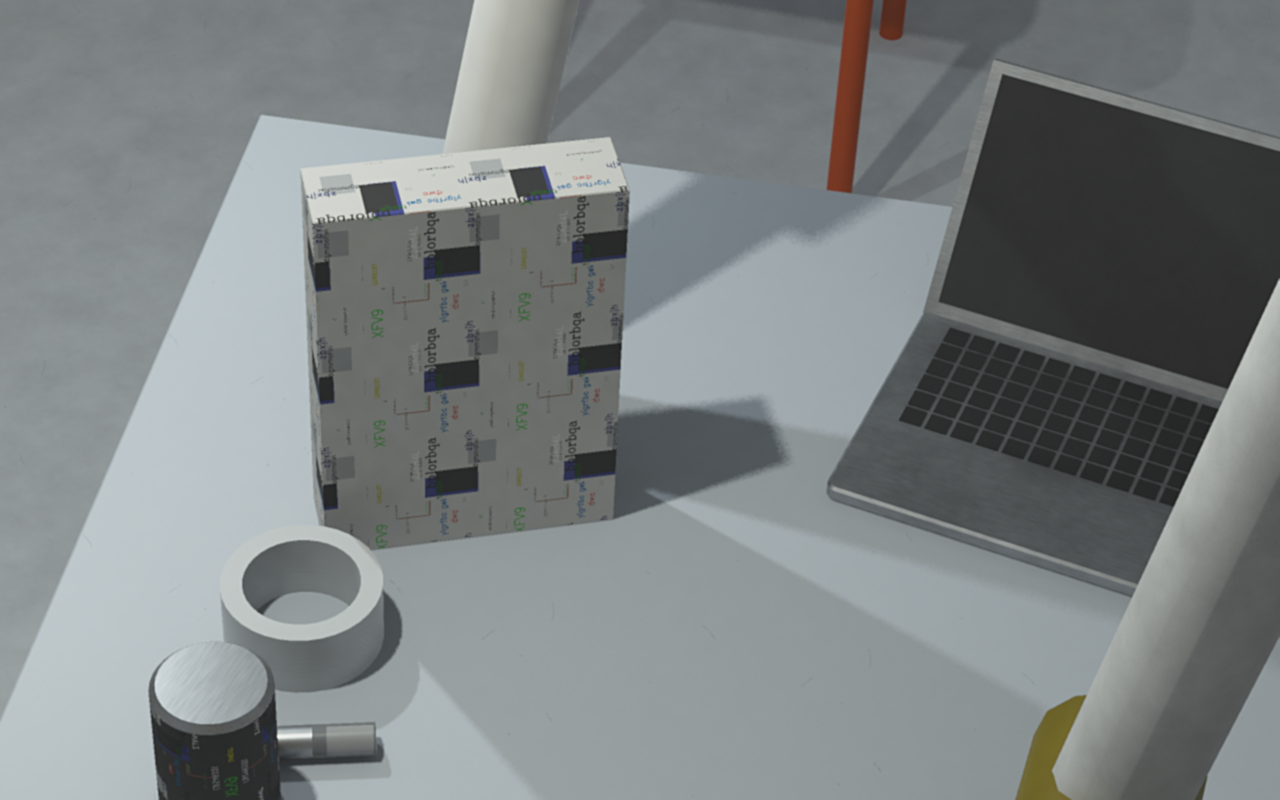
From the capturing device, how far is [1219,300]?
2154mm

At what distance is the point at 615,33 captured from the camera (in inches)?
139.85

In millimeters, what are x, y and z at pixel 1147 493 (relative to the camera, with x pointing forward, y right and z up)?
(2085, 349, -64)

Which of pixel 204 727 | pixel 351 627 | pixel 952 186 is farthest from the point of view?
pixel 952 186

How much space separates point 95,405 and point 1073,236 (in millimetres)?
1215

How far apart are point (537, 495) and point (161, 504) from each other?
0.257m

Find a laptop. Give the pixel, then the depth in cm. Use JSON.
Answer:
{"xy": [1074, 328], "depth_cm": 218.8}

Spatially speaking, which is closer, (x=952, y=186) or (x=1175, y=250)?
(x=1175, y=250)

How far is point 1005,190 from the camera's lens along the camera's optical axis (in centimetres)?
219.3

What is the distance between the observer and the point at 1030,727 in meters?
1.937

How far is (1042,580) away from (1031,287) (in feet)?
0.846

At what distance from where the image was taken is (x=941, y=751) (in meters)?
1.918

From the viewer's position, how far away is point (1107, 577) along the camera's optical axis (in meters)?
2.026

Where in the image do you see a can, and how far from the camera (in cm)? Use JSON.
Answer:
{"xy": [215, 725], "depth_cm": 176.3}

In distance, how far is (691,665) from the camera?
6.444 feet

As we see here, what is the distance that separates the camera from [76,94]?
3419 millimetres

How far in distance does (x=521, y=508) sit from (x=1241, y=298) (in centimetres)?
53.9

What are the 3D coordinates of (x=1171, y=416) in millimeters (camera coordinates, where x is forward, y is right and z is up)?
(2145, 376, -12)

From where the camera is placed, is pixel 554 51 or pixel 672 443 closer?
pixel 554 51
